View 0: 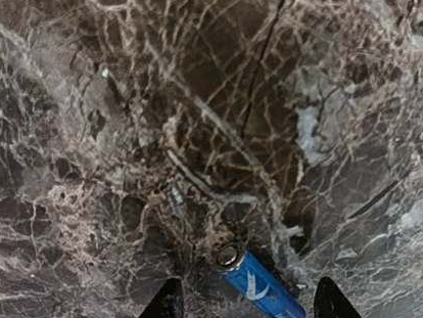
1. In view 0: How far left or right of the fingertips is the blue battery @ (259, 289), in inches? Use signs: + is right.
0.1
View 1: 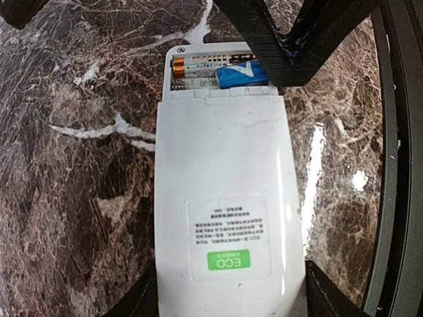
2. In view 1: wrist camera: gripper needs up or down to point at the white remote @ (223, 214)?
up
